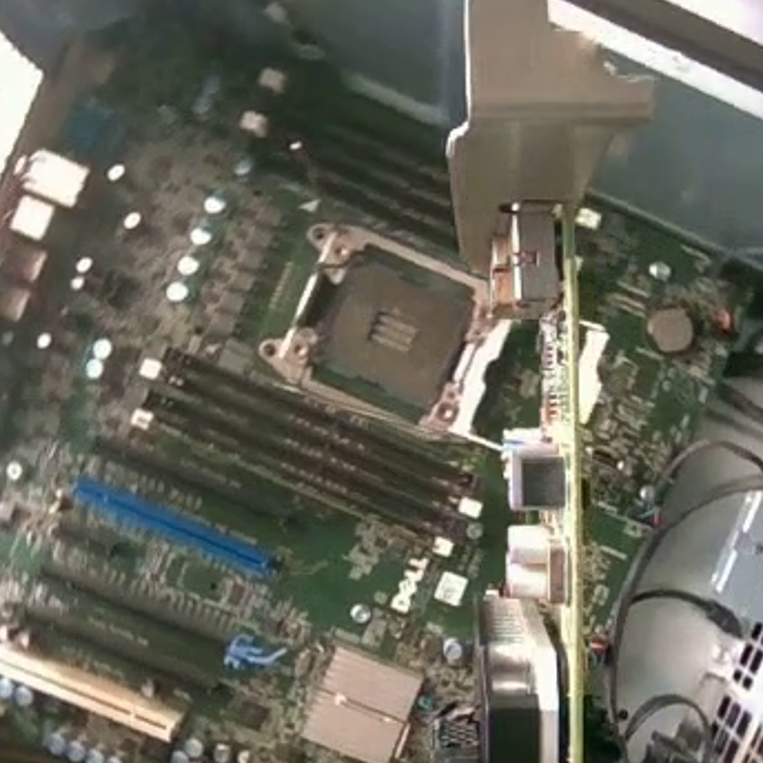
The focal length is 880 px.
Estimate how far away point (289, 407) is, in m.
0.386
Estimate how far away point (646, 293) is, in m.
0.395
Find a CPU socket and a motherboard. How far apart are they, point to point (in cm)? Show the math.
CPU socket: pixel (393, 340), depth ≈ 38.8 cm
Motherboard: pixel (231, 551), depth ≈ 38.3 cm
Difference across the image ≈ 11.7 cm
Depth difference = 38.8 - 38.3 = 0.5 cm
Total distance = sqrt(difference across the image^2 + depth difference^2) = sqrt(11.7^2 + 0.5^2) = 11.7 cm
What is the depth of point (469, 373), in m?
0.386
